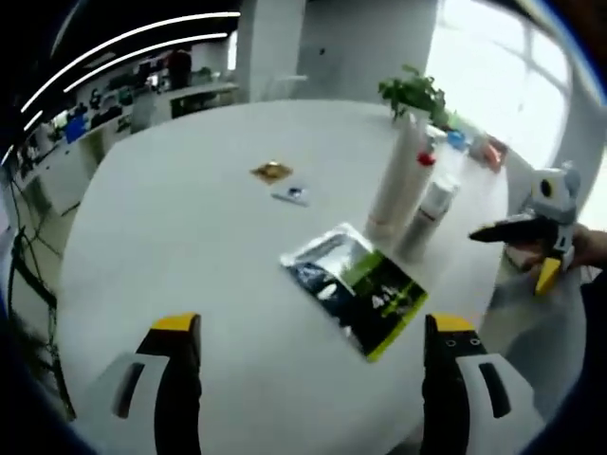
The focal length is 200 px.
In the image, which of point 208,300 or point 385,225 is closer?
point 208,300

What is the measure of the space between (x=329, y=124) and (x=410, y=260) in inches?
23.63

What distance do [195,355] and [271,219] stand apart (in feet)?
0.78

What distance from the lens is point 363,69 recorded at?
2094mm

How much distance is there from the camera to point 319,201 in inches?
13.27

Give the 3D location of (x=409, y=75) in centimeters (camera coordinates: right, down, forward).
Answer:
(122.9, -184.5, 170.6)

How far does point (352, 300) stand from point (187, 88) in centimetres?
323.5

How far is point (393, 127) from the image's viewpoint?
32.20 inches

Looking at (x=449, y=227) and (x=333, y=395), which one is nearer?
(x=333, y=395)

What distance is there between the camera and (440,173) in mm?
516

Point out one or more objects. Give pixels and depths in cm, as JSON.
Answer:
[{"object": "big white desk", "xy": [190, 246], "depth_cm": 24.2}, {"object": "potted plant", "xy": [413, 93], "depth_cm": 67.4}]

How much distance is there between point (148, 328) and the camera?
153 mm

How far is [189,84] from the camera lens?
225.6 centimetres

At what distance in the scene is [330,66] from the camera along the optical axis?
7.921 ft

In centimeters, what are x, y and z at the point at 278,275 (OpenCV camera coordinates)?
(-3.5, 5.7, 23.2)

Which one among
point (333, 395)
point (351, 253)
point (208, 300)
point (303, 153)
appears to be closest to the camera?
point (333, 395)

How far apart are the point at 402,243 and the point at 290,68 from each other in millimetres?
3100

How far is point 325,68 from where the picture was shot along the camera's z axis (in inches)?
97.73
